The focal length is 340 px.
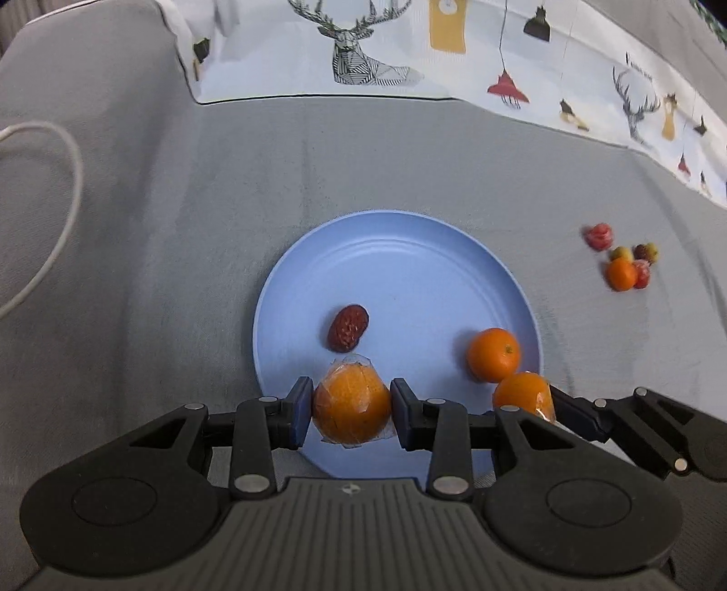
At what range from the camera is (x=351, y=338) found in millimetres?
212

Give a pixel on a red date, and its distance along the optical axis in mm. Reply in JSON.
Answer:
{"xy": [348, 328], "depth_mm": 213}

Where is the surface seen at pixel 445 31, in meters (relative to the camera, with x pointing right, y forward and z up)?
(0.139, 0.374, 0.410)

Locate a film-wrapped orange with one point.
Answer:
(351,405)

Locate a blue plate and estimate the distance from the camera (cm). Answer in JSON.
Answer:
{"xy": [409, 255], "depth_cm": 25.3}

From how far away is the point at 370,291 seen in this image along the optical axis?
23.8 centimetres

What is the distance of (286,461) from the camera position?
0.188 m

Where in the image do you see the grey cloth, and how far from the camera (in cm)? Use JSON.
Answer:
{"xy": [182, 227], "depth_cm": 25.0}

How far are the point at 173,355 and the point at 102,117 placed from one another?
0.173 meters

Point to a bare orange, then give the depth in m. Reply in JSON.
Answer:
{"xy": [493, 355], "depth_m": 0.210}

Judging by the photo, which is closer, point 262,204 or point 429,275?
point 429,275

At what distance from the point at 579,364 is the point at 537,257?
0.109 metres

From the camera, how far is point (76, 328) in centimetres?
13.9

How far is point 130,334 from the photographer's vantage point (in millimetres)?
200

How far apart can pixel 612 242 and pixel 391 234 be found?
0.296 m

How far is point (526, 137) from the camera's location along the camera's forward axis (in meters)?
0.376

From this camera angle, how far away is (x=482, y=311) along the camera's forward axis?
0.242 m

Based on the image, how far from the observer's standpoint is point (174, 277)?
0.754 ft

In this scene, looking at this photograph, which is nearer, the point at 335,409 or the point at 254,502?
the point at 254,502

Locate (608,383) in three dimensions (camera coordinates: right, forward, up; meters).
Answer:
(0.230, 0.235, -0.072)

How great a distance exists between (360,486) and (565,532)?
41 millimetres

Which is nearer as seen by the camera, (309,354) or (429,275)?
(309,354)
